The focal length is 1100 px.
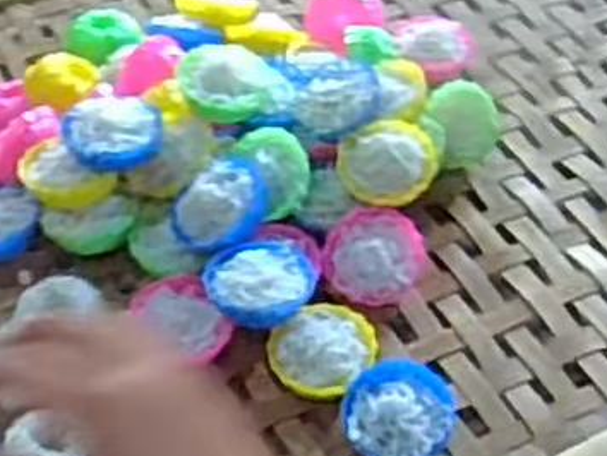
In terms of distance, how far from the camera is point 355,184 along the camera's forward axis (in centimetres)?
69.8

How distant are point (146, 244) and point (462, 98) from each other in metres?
0.24

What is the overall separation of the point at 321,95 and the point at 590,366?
24.8cm

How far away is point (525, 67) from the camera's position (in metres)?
0.85

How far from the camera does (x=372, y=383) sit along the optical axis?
2.040 feet

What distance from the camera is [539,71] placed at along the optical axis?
846 millimetres

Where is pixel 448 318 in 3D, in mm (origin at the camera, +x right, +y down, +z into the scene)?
(91, 57, 685)

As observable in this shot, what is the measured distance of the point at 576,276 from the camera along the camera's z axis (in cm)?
70.4

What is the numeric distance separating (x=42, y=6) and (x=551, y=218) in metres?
0.46

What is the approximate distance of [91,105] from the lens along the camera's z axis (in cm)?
73.0

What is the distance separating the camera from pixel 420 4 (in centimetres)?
89.9

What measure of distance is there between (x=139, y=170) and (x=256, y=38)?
0.509 ft

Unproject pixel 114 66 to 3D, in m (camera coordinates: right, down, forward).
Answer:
(-0.131, -0.113, 0.799)

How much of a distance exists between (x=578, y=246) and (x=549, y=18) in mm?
248

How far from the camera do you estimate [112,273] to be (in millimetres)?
724

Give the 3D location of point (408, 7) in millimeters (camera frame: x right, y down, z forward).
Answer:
(87, -179, 897)

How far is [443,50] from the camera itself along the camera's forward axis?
2.661ft
